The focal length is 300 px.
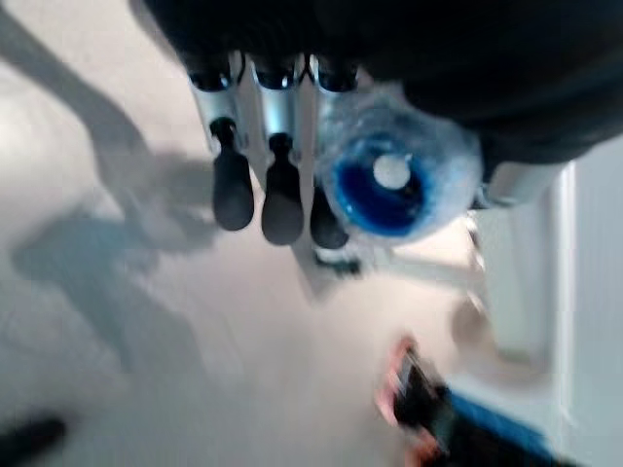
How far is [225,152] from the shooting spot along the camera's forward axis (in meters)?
0.127

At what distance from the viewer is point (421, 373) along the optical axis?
921 millimetres

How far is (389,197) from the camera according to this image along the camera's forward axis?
0.428ft

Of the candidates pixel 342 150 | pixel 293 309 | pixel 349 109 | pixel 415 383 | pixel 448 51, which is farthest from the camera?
pixel 415 383

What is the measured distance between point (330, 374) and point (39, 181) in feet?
2.342

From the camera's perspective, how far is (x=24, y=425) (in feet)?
1.404

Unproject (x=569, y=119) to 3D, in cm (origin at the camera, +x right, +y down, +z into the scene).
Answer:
(5.3, -2.7, 6.3)

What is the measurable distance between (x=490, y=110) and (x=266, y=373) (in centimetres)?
70.5

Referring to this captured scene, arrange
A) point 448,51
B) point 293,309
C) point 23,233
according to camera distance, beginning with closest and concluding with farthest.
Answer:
point 448,51
point 23,233
point 293,309

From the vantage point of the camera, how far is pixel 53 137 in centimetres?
42.9

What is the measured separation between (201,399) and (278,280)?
27.9 centimetres

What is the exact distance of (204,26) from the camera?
7.9cm

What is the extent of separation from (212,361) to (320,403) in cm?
34.0

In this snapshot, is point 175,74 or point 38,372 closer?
point 38,372

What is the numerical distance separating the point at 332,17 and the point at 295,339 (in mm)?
719

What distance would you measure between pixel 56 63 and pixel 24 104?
72 millimetres

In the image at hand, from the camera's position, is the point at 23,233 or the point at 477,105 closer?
the point at 477,105

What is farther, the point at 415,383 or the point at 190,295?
the point at 415,383

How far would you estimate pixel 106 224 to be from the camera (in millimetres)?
482

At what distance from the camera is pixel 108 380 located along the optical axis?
49.2 cm

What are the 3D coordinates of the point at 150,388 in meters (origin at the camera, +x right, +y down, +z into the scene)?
(-0.290, 0.243, 0.532)

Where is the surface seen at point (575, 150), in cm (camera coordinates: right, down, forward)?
(6.4, -2.5, 7.6)

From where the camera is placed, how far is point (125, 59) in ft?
1.536
